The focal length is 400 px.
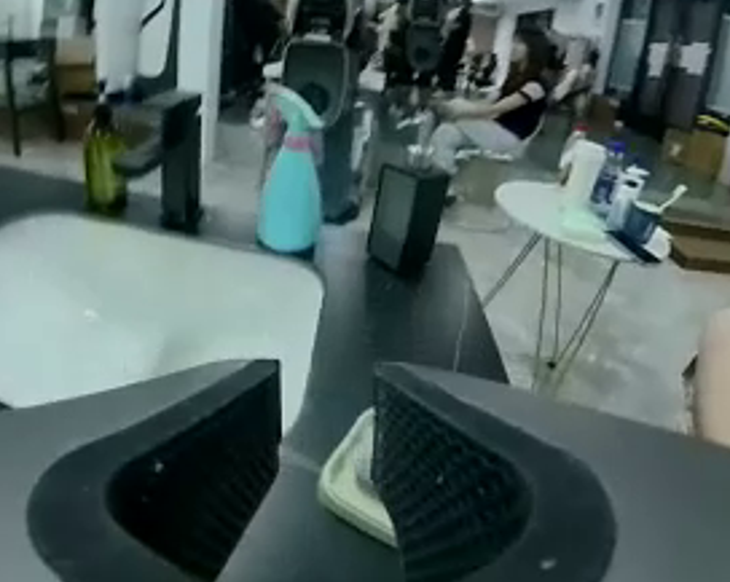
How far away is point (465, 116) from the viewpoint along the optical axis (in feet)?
7.13

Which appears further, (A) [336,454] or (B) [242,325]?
(B) [242,325]

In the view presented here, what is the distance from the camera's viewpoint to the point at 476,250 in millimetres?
2331

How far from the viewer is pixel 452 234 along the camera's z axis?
95.51 inches

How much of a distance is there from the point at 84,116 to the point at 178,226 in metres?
2.91

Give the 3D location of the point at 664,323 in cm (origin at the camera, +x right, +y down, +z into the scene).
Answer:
(160.6, 25.4, 204.1)

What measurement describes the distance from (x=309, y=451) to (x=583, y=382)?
1.68 meters

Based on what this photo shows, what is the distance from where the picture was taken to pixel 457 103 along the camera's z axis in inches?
86.19

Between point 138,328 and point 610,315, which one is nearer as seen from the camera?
point 138,328

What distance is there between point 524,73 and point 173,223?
2218 mm

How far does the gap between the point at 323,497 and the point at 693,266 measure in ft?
10.80

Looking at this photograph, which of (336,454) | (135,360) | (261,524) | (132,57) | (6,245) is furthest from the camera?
(132,57)

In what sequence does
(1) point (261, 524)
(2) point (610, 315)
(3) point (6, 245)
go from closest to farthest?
1. (1) point (261, 524)
2. (3) point (6, 245)
3. (2) point (610, 315)

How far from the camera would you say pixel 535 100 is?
2.02 meters

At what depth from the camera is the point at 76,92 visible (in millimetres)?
2514

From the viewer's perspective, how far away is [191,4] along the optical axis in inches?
77.12

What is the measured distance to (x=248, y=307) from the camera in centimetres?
41.6

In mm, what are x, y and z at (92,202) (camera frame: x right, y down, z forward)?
(-386, -107, 494)

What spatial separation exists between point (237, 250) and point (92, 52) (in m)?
3.20

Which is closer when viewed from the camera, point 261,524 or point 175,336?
point 261,524

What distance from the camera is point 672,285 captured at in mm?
2359

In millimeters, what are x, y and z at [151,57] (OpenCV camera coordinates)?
(-1693, -1770, 2561)

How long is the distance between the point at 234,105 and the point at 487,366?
3318 millimetres
